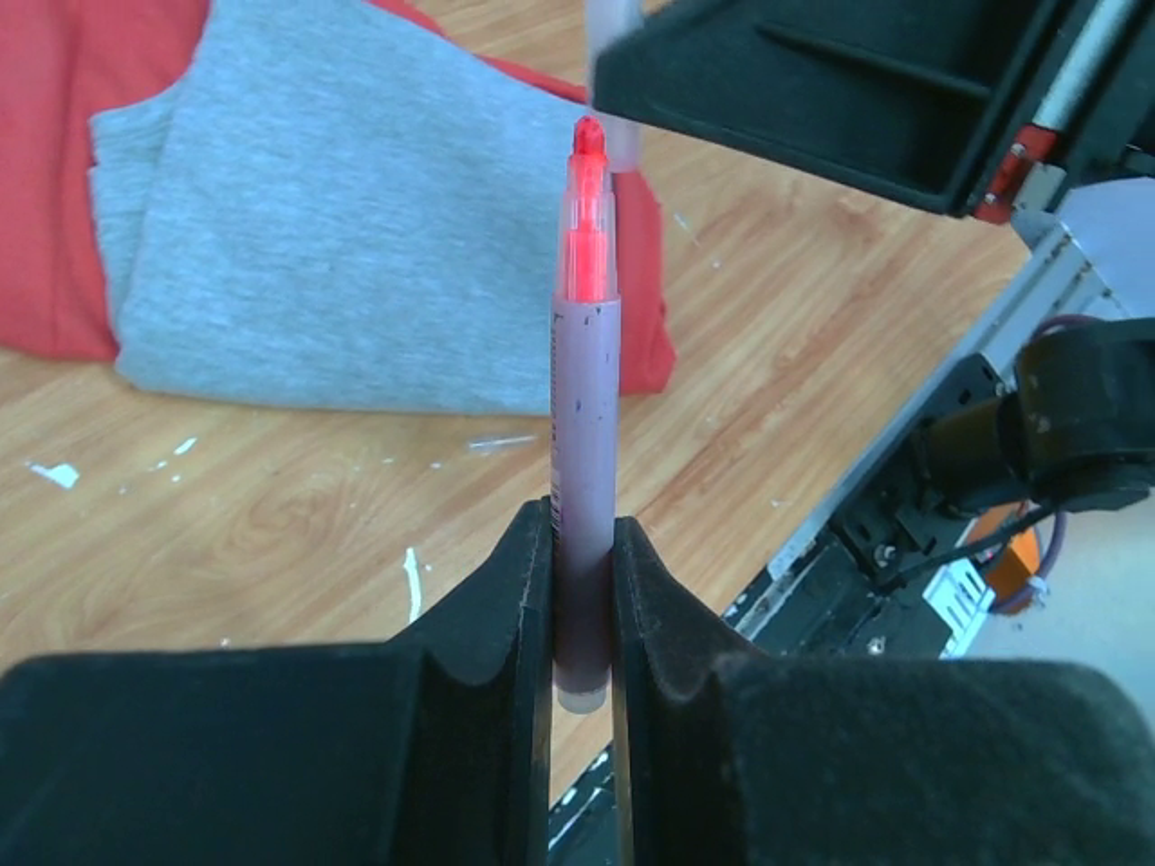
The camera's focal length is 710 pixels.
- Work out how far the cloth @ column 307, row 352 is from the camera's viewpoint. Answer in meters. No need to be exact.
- It's roughly 0.28 m from the lens.
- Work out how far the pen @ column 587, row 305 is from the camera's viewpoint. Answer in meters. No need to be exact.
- It's roughly 0.11 m from the lens.
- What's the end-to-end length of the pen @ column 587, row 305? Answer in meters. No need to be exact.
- That's around 0.10 m.
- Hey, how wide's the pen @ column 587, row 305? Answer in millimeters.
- Somewhere near 10 mm.
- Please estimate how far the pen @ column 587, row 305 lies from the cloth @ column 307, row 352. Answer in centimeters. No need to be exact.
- It's about 21 cm.
